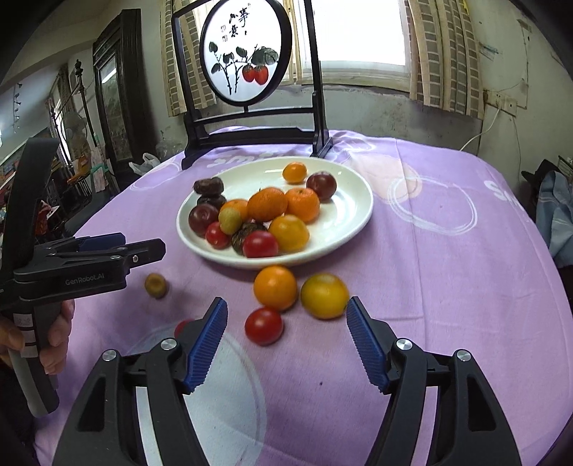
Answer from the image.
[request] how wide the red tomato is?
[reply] 3.1 cm
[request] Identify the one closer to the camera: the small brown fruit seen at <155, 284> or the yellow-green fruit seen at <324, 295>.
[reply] the yellow-green fruit
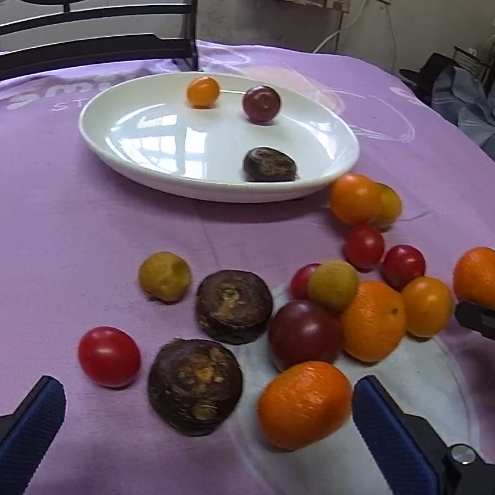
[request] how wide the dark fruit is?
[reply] 4.1 cm
